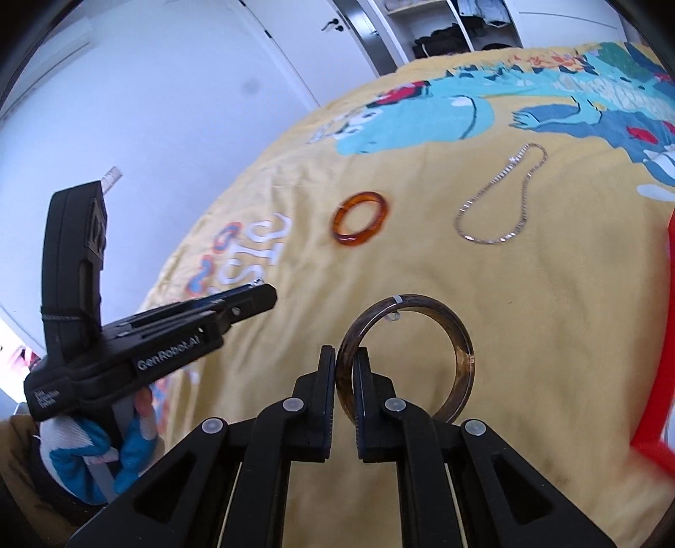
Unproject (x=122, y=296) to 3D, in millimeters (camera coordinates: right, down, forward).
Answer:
(-1210, 44, 1047)

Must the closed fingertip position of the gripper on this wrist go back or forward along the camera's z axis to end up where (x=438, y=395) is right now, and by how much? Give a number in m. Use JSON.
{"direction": "forward", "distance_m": 0.019}

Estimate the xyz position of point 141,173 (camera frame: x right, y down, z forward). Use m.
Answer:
(-1.147, -0.651, 1.036)

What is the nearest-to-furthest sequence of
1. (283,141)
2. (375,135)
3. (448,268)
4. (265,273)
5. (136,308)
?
(448,268), (265,273), (375,135), (283,141), (136,308)

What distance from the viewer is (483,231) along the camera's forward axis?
202 millimetres

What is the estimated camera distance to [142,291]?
114.6 centimetres

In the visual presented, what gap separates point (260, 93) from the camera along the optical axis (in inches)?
62.05

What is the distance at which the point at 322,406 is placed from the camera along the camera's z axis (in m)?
0.081

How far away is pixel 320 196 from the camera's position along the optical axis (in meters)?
0.378

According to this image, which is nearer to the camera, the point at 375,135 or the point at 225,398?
the point at 225,398

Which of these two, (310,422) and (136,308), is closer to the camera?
(310,422)

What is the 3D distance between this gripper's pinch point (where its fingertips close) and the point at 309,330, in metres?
0.111

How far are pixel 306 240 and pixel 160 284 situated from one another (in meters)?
0.507

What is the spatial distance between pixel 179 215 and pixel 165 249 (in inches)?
8.88

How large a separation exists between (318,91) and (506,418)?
2.427 meters

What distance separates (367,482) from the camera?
0.131m

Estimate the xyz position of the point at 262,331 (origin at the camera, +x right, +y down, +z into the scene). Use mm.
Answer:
(-85, 46, 262)

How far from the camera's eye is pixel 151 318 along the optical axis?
143mm

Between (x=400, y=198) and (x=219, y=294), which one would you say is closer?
(x=219, y=294)

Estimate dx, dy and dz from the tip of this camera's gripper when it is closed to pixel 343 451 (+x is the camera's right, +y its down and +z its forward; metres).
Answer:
(-0.001, 0.074, 0.023)

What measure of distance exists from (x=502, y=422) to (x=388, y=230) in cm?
20.5

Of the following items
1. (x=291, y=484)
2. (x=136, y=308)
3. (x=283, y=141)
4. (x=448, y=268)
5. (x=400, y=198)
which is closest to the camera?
(x=291, y=484)

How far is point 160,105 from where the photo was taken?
1.006 m

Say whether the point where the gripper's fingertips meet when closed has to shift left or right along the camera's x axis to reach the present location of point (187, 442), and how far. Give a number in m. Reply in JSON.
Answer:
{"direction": "left", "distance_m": 0.046}

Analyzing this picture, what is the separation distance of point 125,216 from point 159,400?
4.297 ft

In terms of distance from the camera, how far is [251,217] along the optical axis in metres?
0.462

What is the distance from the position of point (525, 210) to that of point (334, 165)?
1.076 feet
